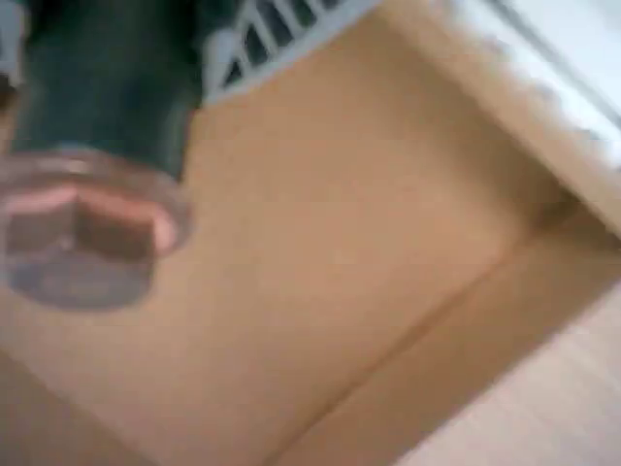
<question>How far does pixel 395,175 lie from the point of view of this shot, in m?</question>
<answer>0.160 meters</answer>
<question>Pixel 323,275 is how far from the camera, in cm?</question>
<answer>17.2 centimeters</answer>
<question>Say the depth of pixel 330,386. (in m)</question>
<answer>0.185 meters</answer>
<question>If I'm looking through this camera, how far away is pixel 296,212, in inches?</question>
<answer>6.5 inches</answer>
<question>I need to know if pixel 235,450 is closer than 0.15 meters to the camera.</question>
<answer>no</answer>
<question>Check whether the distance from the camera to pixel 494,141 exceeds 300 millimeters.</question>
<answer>no</answer>
